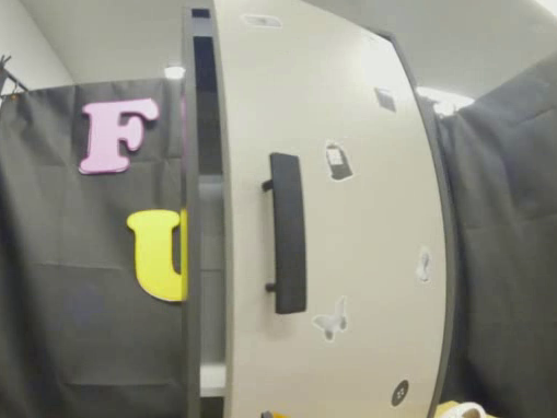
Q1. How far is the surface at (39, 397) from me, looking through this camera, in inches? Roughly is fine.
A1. about 29 inches

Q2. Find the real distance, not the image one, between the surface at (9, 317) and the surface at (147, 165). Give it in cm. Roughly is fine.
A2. about 77 centimeters

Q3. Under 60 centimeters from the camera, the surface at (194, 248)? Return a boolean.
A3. true

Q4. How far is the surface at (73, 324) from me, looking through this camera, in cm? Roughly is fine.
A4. about 85 centimeters

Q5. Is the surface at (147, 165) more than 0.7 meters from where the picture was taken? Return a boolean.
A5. true

